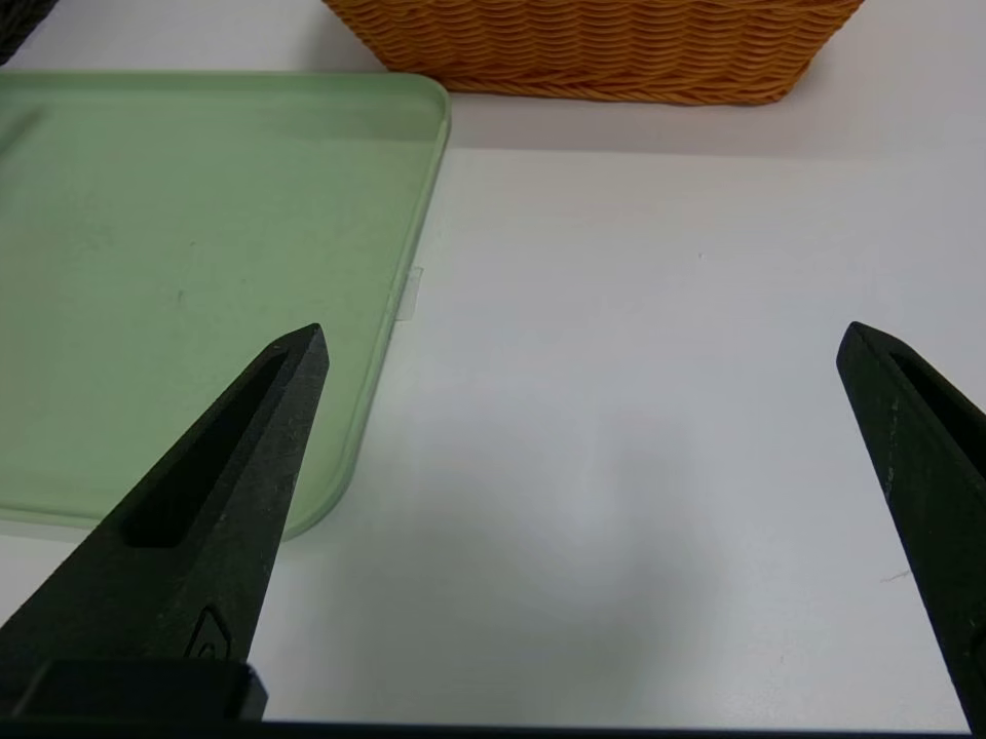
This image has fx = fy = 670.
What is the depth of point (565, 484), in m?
0.243
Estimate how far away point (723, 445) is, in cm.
24.7
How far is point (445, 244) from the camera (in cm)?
31.5
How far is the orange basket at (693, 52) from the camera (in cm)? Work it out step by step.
True size ≈ 22.3 cm
Opposite edges: (373, 52), (817, 52)
Apparent size = 817 − 373 = 444 px
Distance from the camera = focal length × true size ÷ apparent size = 670 × 22.3 ÷ 444 = 33.7 cm
